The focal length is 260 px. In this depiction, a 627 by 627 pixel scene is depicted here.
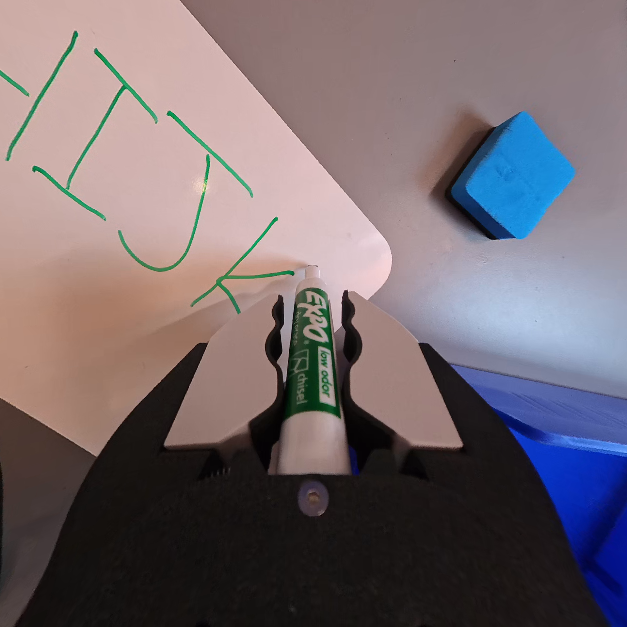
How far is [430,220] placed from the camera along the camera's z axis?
0.544ft

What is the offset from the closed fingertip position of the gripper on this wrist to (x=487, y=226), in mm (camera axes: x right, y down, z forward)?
(107, -45, 18)

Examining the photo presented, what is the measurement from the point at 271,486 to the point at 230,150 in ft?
0.518

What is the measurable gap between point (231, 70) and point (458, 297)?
0.187m

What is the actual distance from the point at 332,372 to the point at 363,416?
17mm

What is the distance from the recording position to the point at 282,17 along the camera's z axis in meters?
0.133

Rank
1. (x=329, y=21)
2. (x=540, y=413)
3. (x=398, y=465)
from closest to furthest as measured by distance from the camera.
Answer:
(x=398, y=465) → (x=540, y=413) → (x=329, y=21)

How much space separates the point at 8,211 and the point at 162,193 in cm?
7.7

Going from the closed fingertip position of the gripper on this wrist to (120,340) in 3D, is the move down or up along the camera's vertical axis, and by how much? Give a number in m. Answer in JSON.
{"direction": "down", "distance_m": 0.024}

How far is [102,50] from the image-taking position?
127mm

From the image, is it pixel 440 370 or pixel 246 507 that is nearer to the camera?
pixel 246 507

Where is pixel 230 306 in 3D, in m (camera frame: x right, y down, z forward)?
(-0.051, -0.004, 0.162)

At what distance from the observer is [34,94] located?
0.128 metres

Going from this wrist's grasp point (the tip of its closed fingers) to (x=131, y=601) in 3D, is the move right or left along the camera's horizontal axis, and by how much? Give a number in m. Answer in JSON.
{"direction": "left", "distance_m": 0.026}

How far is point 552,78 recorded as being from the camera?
0.509 feet

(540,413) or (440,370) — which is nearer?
(440,370)

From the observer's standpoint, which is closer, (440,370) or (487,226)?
(440,370)

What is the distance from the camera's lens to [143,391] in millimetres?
167

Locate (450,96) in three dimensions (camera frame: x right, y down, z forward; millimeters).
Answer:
(79, -125, 151)

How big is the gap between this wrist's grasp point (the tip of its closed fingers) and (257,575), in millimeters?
115

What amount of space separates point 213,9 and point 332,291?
0.153 metres

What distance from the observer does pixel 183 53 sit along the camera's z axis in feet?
0.431

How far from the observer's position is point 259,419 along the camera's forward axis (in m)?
0.068

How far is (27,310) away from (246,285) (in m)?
0.122

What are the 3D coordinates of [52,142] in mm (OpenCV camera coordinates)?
(-132, -86, 133)

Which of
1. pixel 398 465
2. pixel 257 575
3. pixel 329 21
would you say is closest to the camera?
pixel 257 575

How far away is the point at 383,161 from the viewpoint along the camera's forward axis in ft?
0.507
